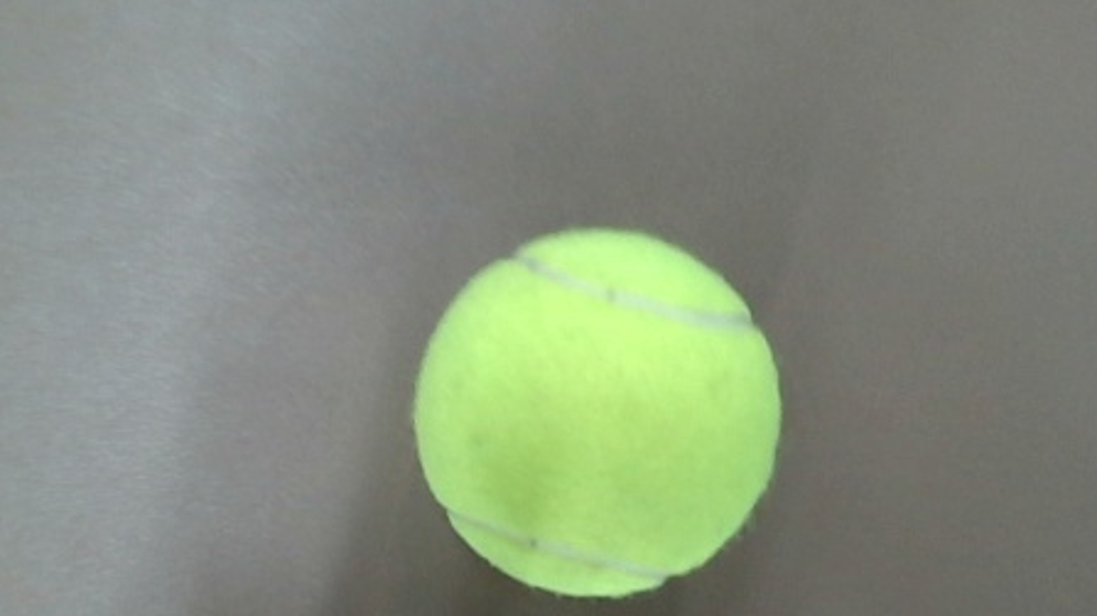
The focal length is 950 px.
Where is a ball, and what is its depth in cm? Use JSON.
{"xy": [600, 413], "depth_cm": 15.9}
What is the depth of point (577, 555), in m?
0.17
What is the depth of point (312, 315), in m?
0.20
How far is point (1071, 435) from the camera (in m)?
0.22
